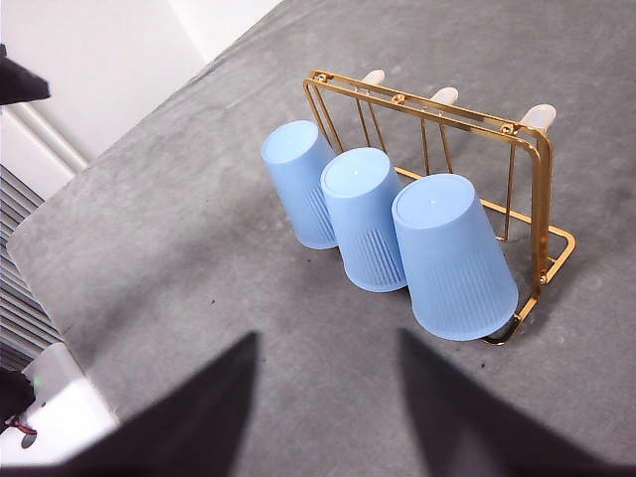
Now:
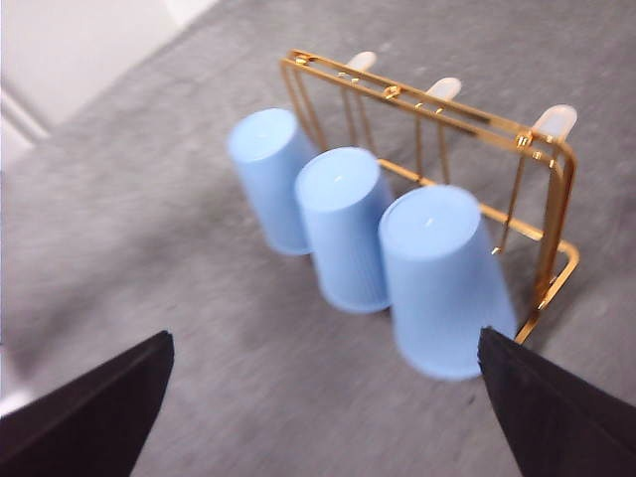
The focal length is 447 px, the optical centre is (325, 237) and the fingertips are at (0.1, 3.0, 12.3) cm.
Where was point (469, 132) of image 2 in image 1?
[465, 129]
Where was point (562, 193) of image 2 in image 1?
[542, 173]
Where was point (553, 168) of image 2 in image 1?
[532, 152]
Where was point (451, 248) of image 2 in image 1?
[451, 219]
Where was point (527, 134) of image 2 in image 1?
[509, 125]
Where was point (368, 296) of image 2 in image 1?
[387, 278]
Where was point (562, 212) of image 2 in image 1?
[545, 191]
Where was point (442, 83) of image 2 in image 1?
[443, 92]
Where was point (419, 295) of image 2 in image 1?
[429, 263]
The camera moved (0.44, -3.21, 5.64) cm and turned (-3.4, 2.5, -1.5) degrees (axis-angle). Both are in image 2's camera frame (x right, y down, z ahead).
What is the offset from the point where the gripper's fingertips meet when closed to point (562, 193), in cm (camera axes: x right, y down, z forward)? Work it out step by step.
In image 1: (542, 173)
Lens distortion: small
With the camera's turn undone = (542, 173) rotated by (3.4, -2.5, 1.5) degrees = (522, 153)
Shift in x = 522 - 562 = -40 px
Pixels from centre = 522 - 325 = 197 px
Depth = (focal length * move right - pixels from centre * move ahead) / shift = (447 * 0.44 - 197 * 5.64) / (-40) = (196.68 - 1111.08) / (-40) = -914.4 / (-40) = 22.9 cm
Right of the camera = (x - centre x) * depth / focal length = (562 - 325) * 22.9 / 447 = 12.1 cm
Down from the camera = (y - centre y) * depth / focal length = (193 - 237) * 22.9 / 447 = -2.3 cm
From the fingertips = (right, down, depth) - fingertips = (12.1, -2.3, 22.9) - (0.1, 3.0, 12.3) = (12.0, -5.3, 10.6) cm
Between the fingers? no
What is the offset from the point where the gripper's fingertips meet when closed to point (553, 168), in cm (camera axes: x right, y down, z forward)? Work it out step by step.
In image 1: (532, 152)
Lens distortion: small
With the camera's turn undone = (532, 152) rotated by (3.4, -2.5, 1.5) degrees = (514, 131)
Shift in x = 514 - 553 = -39 px
Pixels from centre = 514 - 325 = 189 px
Depth = (focal length * move right - pixels from centre * move ahead) / shift = (447 * 0.44 - 189 * 5.64) / (-39) = (196.68 - 1065.96) / (-39) = -869.28 / (-39) = 22.3 cm
Right of the camera = (x - centre x) * depth / focal length = (553 - 325) * 22.3 / 447 = 11.4 cm
Down from the camera = (y - centre y) * depth / focal length = (168 - 237) * 22.3 / 447 = -3.4 cm
From the fingertips = (right, down, depth) - fingertips = (11.4, -3.4, 22.3) - (0.1, 3.0, 12.3) = (11.3, -6.4, 10.0) cm
Between the fingers? no
